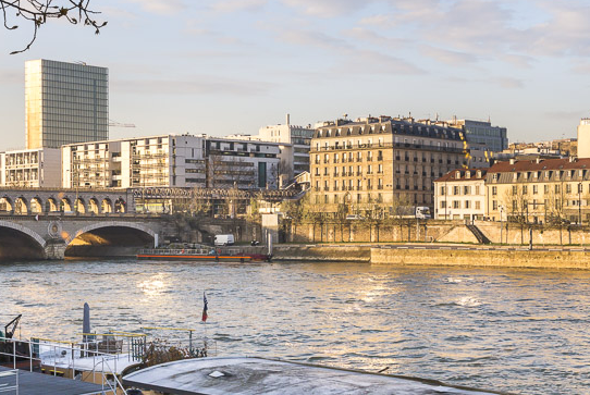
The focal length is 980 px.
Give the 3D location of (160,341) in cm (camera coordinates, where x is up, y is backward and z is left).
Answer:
(-530, -3651, 494)

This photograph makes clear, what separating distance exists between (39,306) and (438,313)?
24.7 metres

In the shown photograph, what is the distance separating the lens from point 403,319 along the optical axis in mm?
52925

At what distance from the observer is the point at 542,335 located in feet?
145

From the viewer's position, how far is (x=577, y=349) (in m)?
39.9

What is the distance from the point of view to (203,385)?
53.3 feet

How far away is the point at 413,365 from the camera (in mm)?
37028

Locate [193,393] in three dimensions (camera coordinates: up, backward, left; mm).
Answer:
(-3146, -15887, 1625)

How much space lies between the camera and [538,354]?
38.7 meters

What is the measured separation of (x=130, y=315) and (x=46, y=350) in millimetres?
24258

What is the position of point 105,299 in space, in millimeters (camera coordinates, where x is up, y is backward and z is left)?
(-6897, -66895, 12770)

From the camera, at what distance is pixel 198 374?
669 inches

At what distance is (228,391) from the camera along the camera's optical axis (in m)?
15.8

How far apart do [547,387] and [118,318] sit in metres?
29.4

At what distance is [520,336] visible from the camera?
43.9m

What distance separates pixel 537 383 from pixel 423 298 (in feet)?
108
